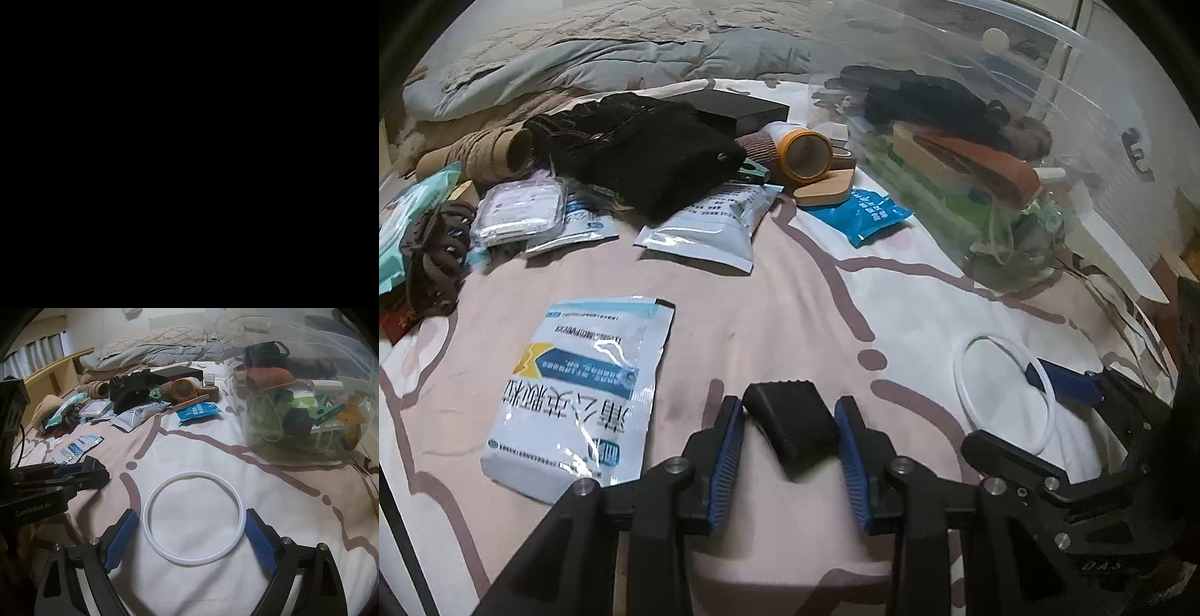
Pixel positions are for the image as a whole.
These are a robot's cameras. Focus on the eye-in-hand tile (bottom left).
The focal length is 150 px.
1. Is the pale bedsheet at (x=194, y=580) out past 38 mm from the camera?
yes
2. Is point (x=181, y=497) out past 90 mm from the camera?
yes
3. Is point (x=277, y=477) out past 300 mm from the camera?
no
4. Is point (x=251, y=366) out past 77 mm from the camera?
yes
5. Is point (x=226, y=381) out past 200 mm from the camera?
yes
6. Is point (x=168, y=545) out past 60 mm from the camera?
yes
